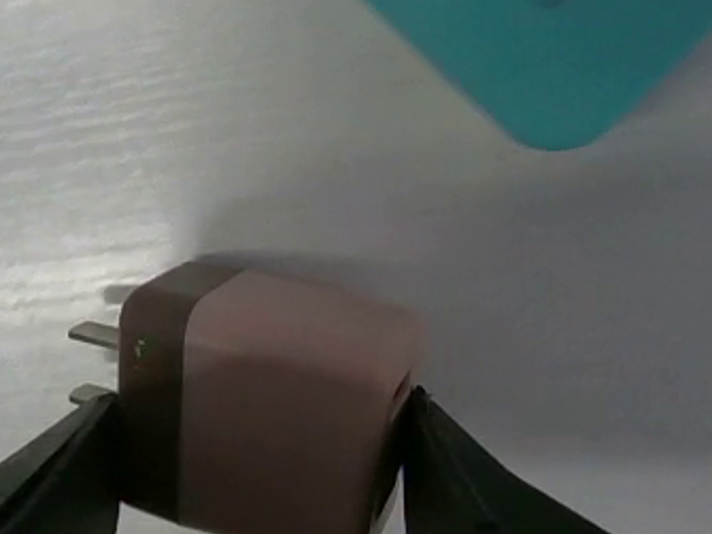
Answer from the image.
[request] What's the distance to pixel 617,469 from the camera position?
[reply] around 16.4 centimetres
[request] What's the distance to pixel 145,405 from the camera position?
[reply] around 13.0 centimetres
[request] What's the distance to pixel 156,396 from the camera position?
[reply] around 12.9 centimetres
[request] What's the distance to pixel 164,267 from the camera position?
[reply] around 15.3 centimetres
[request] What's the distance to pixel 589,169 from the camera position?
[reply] around 14.5 centimetres
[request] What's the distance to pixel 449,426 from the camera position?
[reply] around 12.6 centimetres
